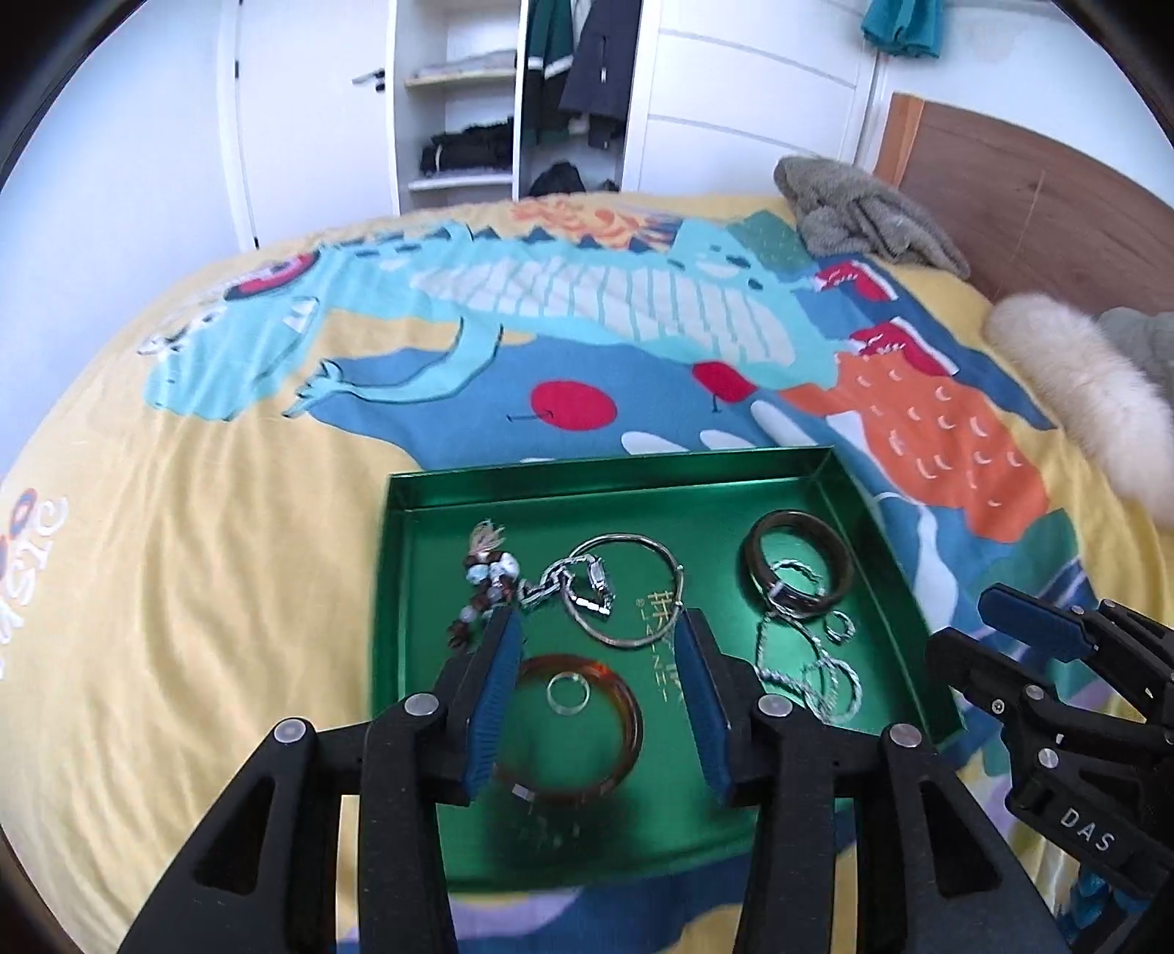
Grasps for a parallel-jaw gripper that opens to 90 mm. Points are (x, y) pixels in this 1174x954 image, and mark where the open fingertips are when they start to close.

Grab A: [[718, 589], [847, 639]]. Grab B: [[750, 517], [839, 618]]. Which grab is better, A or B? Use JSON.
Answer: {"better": "B", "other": "slips"}

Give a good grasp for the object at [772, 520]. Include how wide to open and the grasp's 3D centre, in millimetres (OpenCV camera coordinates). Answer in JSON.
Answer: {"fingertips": [[745, 519], [850, 607]], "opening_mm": 90, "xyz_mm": [126, 39, 263]}

